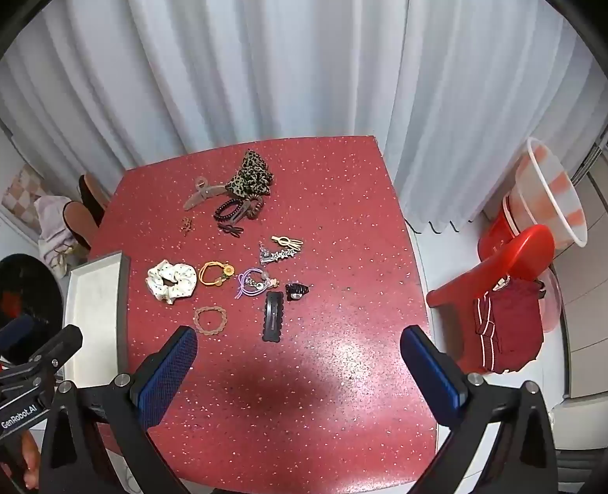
(1) If you stretched a string from the spot at pixel (437, 152) straight to the spot at pixel (419, 224), how long would it be (centimetres)? Return JSON.
Solution: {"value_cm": 45.0}
(2) Quick sanity check: the spot at pixel (379, 392) more than 70 cm out from the camera? Return JSON.
Solution: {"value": false}
(3) From where this photo was taken, how far away is the spot at pixel (419, 224) (centimetres)? Return JSON.
Solution: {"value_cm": 105.9}
(4) Depth reading at the spot at pixel (430, 394) (centimetres)? Return JSON.
Solution: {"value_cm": 7.0}
